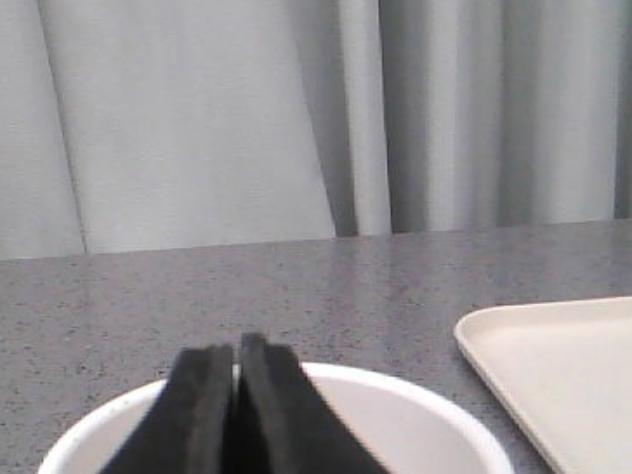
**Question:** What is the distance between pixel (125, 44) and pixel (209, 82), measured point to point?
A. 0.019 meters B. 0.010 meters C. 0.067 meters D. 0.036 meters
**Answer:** C.

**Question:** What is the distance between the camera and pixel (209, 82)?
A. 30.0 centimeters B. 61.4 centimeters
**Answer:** B.

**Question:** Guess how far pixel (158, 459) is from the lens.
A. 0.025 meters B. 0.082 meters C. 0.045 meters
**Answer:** B.

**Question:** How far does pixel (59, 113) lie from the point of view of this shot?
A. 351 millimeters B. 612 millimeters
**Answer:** B.

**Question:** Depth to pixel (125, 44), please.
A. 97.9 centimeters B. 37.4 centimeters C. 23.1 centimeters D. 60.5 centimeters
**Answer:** D.

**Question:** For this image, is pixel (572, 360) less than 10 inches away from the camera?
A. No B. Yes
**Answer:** A.

